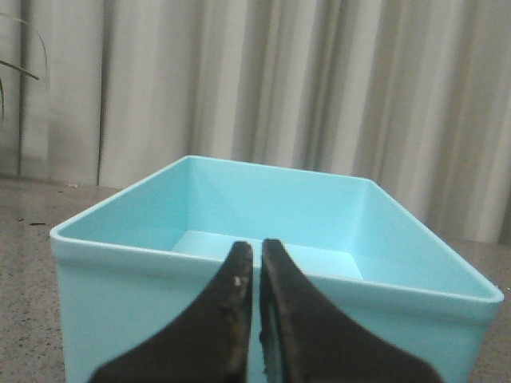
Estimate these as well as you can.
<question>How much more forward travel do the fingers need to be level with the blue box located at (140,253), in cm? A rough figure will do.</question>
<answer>around 8cm</answer>
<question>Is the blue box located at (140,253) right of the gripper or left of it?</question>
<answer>left</answer>
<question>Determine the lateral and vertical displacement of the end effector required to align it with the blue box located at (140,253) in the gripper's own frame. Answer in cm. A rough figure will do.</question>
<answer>6cm left, 4cm down</answer>
